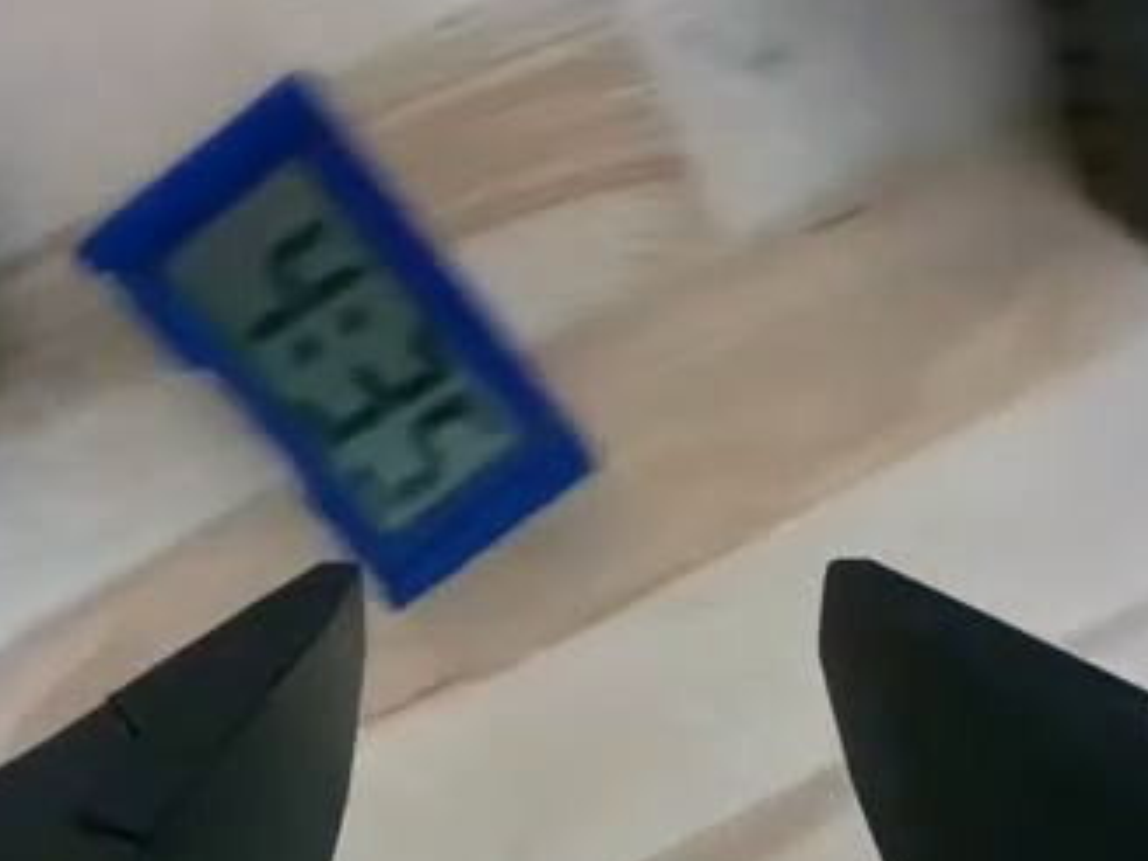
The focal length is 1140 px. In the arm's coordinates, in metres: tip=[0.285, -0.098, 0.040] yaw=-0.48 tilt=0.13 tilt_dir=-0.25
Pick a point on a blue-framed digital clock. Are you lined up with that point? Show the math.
Blue-framed digital clock: pixel (274, 267)
Going straight down, the gripper lands at: (531, 437)
Gap right in the picture ≈ -0.033 m
Gap up in the picture ≈ 0.024 m
Picture right, in the arm's axes = (cos(yaw), sin(yaw)) = (cos(-0.48), sin(-0.48)) = (0.887, -0.462)
Picture up, in the arm's axes = (-sin(yaw), cos(yaw)) = (0.462, 0.887)
Move = gap right × picture right + gap up × picture up = -0.033 × (0.887, -0.462) + 0.024 × (0.462, 0.887) = (-0.018, 0.037) m
Target = tip + move = (0.285, -0.098) + (-0.018, 0.037) = (0.267, -0.061) m
Length of the move = √((-0.018)² + 0.037²) = 0.041 m
Lined up (within 0.02 m)? 0.041 ≥ 0.02, so no
